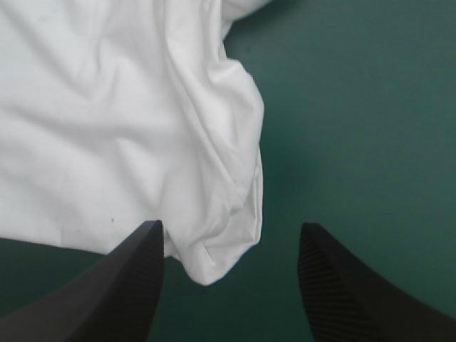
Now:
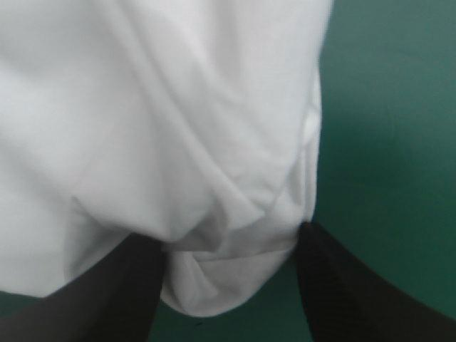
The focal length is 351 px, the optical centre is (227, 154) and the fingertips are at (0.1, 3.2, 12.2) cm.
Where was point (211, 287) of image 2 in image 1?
[212, 261]
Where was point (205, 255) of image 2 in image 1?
[210, 242]
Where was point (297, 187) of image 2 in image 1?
[253, 204]
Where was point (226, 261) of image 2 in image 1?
[217, 248]
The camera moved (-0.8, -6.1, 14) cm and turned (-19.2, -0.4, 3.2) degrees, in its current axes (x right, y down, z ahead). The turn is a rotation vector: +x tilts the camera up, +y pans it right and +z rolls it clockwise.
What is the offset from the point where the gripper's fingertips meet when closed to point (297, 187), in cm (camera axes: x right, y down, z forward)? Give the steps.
Match in image 1: (253, 204)
Lens distortion: small
With the camera's turn undone = (253, 204) rotated by (19.2, 0.4, -3.2) degrees = (255, 84)
Parallax in y = 84 - 187 = -103 px
Pixels from centre = 84 - 154 = -70 px
Depth = (focal length * move down - pixels from centre * move ahead) / parallax = (351 * (-6.1) - (-70) * 14) / (-103) = (-2141.1 - (-980)) / (-103) = -1161.1 / (-103) = 11.3 cm
Right of the camera = (x - centre x) * depth / focal length = (297 - 227) * 11.3 / 351 = 2.3 cm
Down from the camera = (y - centre y) * depth / focal length = (187 - 154) * 11.3 / 351 = 1.1 cm
Offset = (right, down, depth) - fingertips = (2.3, 1.1, 11.3) - (0.1, 3.2, 12.2) = (2.2, -2.1, -0.9) cm
If I closed now, would that point be between the fingertips? no
